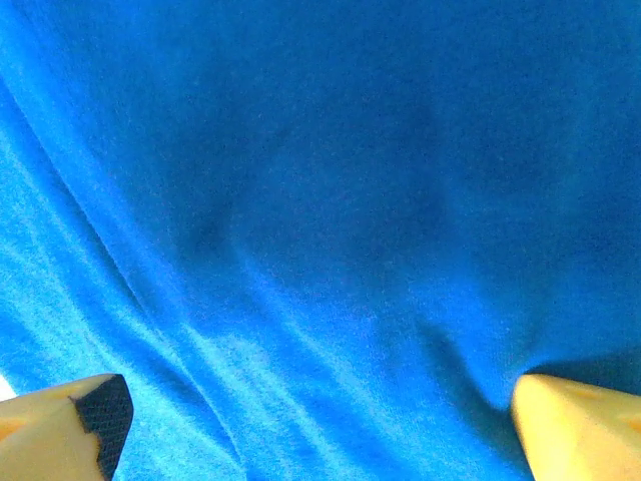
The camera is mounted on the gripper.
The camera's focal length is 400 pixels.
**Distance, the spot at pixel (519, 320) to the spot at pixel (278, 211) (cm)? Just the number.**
5.5

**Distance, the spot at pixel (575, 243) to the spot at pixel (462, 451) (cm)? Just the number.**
6.0

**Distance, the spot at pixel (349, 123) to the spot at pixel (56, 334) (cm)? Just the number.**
12.8

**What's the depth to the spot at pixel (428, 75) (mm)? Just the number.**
65

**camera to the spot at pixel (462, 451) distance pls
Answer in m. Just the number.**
0.098

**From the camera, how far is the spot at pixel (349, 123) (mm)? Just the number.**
73

